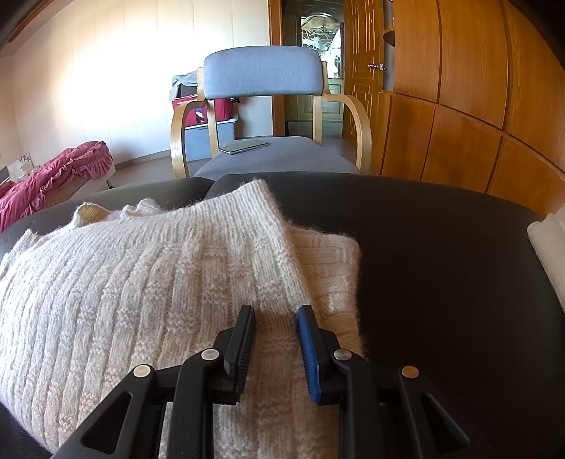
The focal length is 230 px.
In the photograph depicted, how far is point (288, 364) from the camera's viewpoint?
9.2 centimetres

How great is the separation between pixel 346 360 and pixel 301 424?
3.7 centimetres

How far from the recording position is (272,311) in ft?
0.374

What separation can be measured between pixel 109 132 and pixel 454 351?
119.54 inches

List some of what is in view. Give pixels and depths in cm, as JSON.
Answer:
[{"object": "white knitted sweater", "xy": [152, 281], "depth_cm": 12.0}, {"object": "grey-cushioned wooden armchair", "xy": [262, 75], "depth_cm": 73.0}]

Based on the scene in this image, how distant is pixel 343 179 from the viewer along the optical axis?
340 millimetres

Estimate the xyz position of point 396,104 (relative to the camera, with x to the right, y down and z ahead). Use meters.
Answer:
(0.645, -0.727, 1.034)

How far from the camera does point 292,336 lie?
103mm

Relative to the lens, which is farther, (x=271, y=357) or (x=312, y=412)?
(x=271, y=357)

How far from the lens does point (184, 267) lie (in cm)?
13.2

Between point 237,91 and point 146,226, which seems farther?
point 237,91

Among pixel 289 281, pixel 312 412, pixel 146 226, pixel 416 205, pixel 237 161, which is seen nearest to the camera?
pixel 312 412

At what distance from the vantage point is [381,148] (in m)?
1.306

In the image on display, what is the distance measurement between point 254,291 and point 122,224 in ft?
0.495

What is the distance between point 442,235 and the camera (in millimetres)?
235

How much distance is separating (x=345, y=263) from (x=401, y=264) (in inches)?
3.35

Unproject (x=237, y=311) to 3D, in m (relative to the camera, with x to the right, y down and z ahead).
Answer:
(-0.024, 0.043, 0.113)

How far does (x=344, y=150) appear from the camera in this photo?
2.147 m
